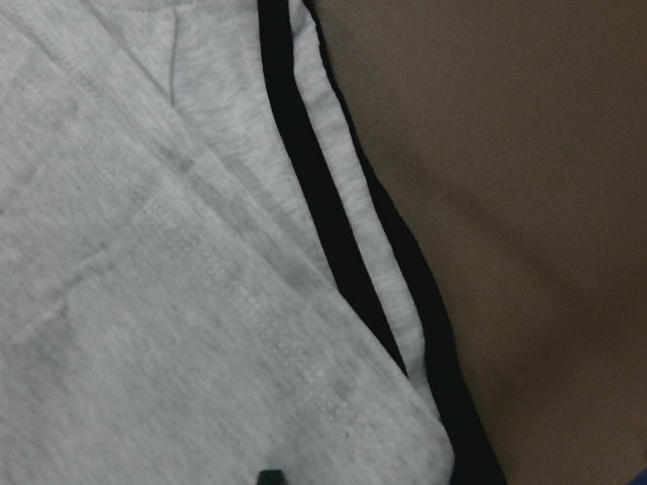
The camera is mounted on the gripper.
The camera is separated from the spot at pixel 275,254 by 0.158 m.
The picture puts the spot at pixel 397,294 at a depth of 0.154 m.
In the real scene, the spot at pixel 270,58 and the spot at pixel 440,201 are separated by 0.078 m, point to point.
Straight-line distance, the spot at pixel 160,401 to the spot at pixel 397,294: 0.087 m.
